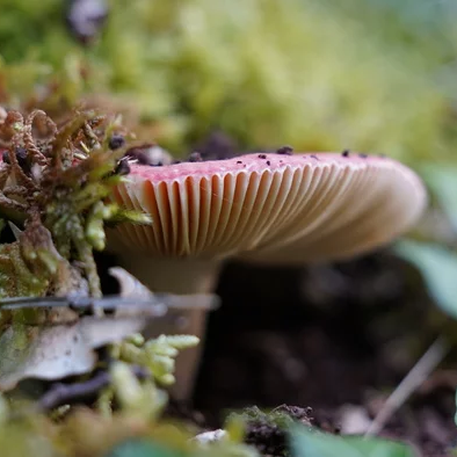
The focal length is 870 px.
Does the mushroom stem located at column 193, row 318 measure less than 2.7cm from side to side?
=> yep
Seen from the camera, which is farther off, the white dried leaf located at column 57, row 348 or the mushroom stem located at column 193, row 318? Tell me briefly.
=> Looks like the mushroom stem.
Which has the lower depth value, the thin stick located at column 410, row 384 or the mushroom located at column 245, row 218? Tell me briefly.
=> Should be the mushroom.
